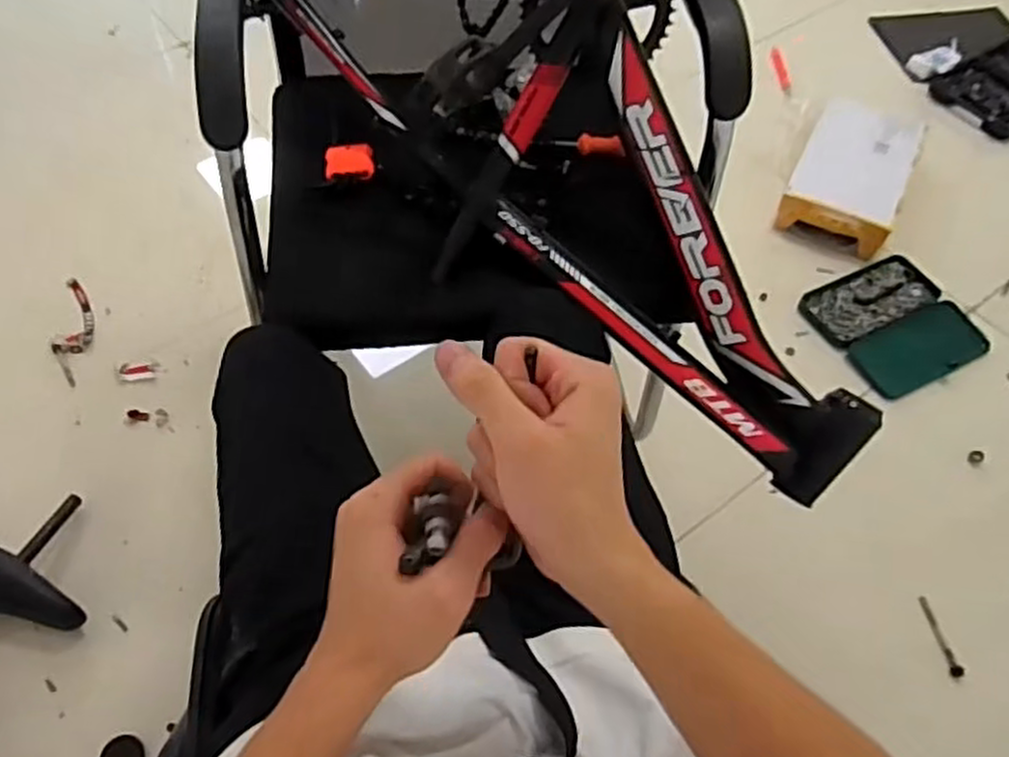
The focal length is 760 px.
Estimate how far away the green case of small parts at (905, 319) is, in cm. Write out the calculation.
Edges: (798, 304), (989, 349)
True size ≈ 34.7 cm
Size in the image = sqrt((989 - 798)^2 + (349 - 304)^2) = 196 px
Distance from the camera = focal length * true size / size in the image = 760 * 34.7 / 196 = 134.6 cm
